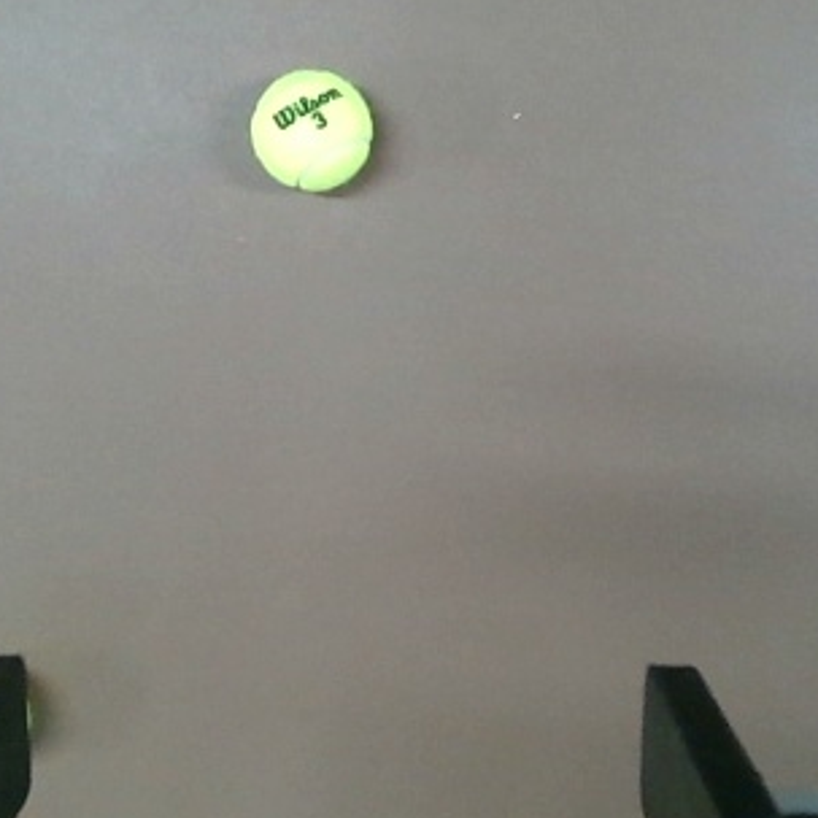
- the ball located at (314,128) aperture needed: 67 mm.
